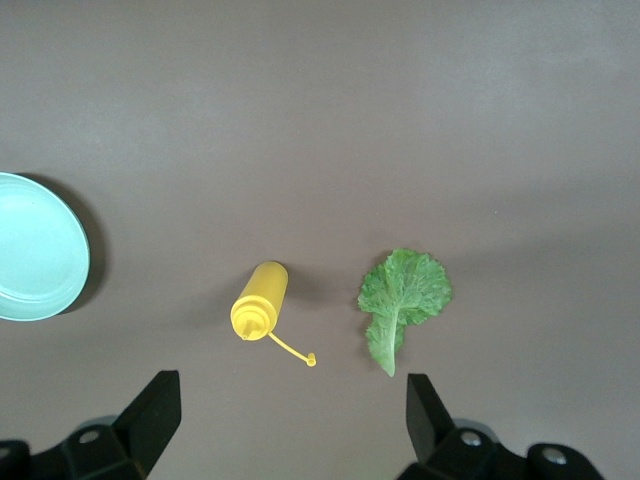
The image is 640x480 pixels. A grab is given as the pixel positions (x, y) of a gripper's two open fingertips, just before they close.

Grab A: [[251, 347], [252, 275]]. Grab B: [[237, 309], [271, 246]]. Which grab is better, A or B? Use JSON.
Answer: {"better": "A", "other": "finger_hits_object"}

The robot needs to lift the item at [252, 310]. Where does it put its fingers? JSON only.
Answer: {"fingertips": [[218, 303], [293, 317]]}

